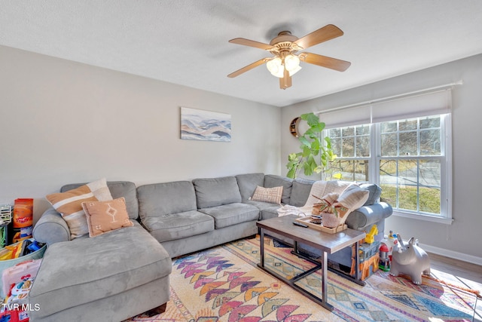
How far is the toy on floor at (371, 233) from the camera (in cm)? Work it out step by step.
Edges: (376, 225), (367, 243)
Physical span parallel to the image plane ≈ 21.3 cm
Span in pixels = √((376 − 367)² + (243 − 225)²) = 20 px
Focal length ≈ 210 px
Distance from the camera = focal length × physical span / span in pixels = 210 × 21.3 / 20 = 223.7 cm
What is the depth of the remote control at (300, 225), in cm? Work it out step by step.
Edges: (292, 222), (307, 227)
Physical span parallel to the image plane ≈ 16.1 cm
Span in pixels = √((307 − 292)² + (227 − 222)²) = 16 px
Distance from the camera = focal length × physical span / span in pixels = 210 × 16.1 / 16 = 211.3 cm
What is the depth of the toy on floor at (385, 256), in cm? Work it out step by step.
Edges: (384, 243), (384, 271)
Physical span parallel to the image plane ≈ 29.8 cm
Span in pixels = 271 − 243 = 28 px
Distance from the camera = focal length × physical span / span in pixels = 210 × 29.8 / 28 = 223.5 cm
